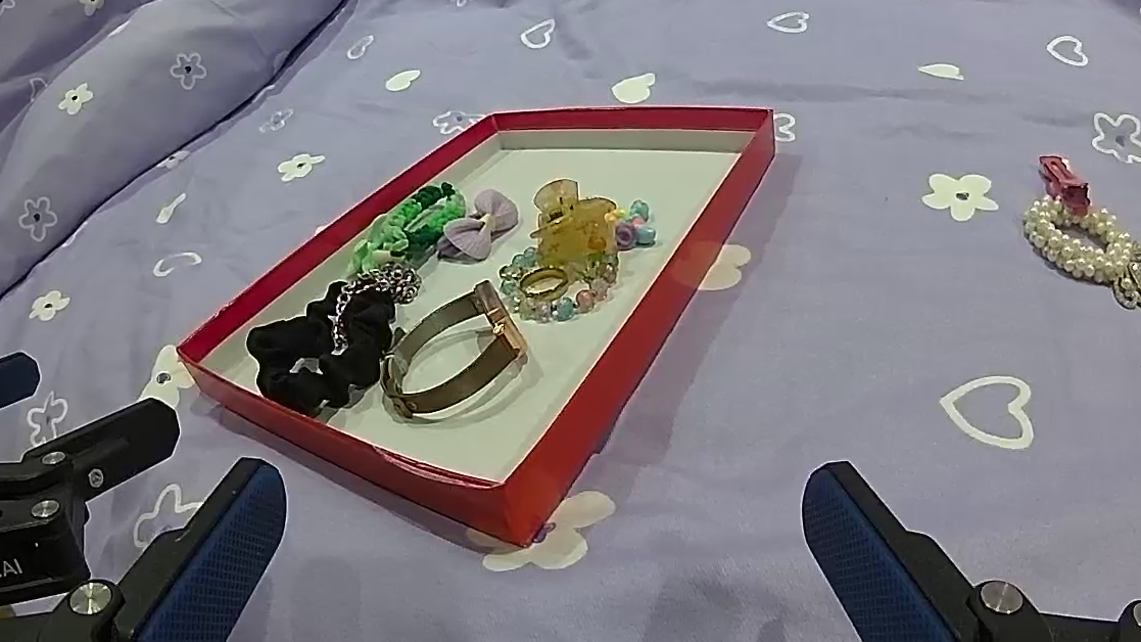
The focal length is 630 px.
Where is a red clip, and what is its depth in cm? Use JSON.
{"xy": [1067, 187], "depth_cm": 22.4}
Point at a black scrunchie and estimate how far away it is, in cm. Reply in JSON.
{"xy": [279, 345], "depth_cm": 26.0}
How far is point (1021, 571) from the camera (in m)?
0.116
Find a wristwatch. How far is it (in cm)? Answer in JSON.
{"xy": [483, 303], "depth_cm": 25.4}
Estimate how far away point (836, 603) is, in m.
0.126
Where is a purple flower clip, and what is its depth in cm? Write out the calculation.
Location: (466, 238)
Edges: (449, 258), (508, 199)
Apparent size = √((508 − 449)² + (258 − 199)²) = 83 px
True size ≈ 4.8 cm
Distance from the camera = focal length × true size / apparent size = 630 × 4.8 / 83 = 36.4 cm
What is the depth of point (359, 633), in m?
0.150
